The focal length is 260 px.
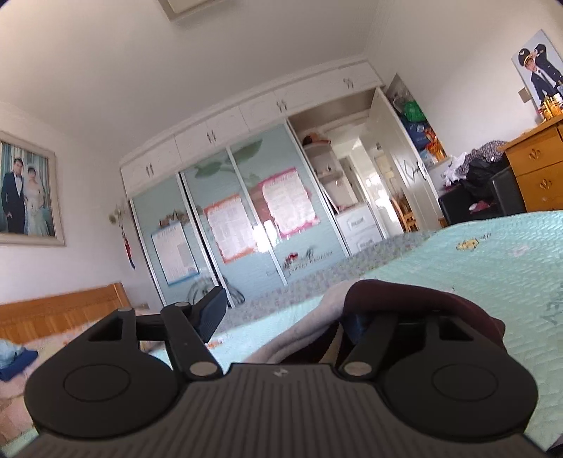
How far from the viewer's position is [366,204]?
2.777 metres

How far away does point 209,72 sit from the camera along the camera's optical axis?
2.238 metres

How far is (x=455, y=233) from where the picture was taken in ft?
2.697

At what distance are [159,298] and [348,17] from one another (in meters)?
3.636

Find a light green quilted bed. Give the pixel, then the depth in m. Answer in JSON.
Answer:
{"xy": [475, 268], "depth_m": 0.454}

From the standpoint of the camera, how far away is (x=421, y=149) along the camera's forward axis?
2.747 metres

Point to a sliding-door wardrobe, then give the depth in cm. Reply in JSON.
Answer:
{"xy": [246, 211], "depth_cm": 271.6}

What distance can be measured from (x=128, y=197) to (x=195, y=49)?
1.771m

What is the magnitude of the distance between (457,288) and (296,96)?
9.739ft

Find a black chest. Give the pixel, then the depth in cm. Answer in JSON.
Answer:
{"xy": [468, 204], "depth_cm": 175.1}

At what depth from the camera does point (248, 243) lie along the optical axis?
2673 mm

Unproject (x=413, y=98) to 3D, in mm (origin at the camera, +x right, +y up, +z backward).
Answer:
(1519, 1597, -2526)

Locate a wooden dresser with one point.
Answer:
(538,169)

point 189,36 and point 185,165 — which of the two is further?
point 185,165

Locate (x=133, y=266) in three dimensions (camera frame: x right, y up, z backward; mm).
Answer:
(-1492, -323, -2284)

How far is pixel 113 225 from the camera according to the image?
7.233 feet

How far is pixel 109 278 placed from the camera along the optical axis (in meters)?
1.836

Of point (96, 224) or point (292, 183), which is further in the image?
point (292, 183)

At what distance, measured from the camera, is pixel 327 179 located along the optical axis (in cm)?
296.1

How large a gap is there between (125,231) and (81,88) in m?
1.515
